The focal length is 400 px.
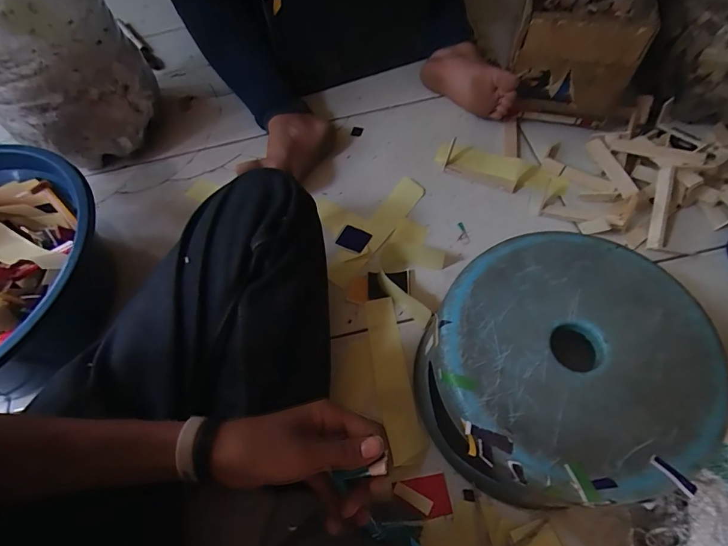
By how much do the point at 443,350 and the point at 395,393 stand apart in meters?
0.159

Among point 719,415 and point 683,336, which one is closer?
point 719,415

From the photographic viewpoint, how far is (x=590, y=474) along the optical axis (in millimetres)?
293

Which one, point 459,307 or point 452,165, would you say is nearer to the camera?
point 459,307

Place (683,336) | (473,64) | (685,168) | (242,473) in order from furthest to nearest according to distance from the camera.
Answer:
1. (473,64)
2. (685,168)
3. (683,336)
4. (242,473)

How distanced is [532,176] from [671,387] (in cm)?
37.5

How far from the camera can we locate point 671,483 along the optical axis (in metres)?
0.289

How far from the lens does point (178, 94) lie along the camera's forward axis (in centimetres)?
80.0

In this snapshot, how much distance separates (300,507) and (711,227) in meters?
0.635

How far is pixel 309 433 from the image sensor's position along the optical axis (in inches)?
12.28

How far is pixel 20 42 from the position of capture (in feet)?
1.766

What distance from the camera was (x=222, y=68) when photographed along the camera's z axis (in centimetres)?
96.7

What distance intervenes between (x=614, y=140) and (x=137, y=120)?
0.757m

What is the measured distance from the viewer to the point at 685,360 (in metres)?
0.329

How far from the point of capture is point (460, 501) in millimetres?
429

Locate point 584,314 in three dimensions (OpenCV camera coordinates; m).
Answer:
(0.193, 0.037, 0.355)

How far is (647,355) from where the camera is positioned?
13.22 inches

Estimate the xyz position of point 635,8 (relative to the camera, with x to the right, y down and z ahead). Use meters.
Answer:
(0.388, -0.379, 0.586)

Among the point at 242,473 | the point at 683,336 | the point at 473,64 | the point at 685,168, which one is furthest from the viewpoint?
the point at 473,64

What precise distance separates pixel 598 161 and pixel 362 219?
1.184 ft

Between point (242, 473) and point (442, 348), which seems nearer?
point (242, 473)

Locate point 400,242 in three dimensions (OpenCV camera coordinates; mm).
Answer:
(52, -44, 577)

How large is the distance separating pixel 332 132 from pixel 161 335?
42.1cm
